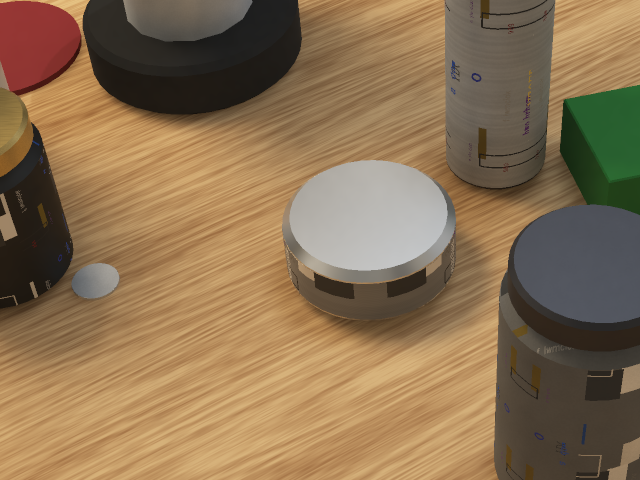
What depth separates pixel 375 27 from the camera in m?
0.800

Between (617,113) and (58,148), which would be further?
(58,148)

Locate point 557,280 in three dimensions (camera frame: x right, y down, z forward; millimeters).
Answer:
(85, 15, 468)

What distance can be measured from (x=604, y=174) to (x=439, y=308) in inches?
4.11

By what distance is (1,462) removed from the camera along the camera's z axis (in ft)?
1.934

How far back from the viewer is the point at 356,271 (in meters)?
0.609

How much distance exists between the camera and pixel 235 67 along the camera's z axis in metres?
0.734

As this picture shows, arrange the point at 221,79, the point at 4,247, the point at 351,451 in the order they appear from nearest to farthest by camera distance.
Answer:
1. the point at 351,451
2. the point at 4,247
3. the point at 221,79

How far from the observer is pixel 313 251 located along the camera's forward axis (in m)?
0.619

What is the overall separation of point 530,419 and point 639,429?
0.135 ft

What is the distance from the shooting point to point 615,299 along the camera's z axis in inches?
18.11

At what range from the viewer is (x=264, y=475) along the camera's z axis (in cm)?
57.4

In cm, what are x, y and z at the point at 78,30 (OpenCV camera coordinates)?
(-15.1, -13.1, 81.3)

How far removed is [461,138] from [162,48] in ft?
0.610

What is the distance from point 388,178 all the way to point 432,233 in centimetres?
4.5

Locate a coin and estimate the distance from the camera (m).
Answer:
(95, 281), 0.662 m

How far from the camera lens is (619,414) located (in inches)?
19.02

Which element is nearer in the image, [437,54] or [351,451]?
[351,451]
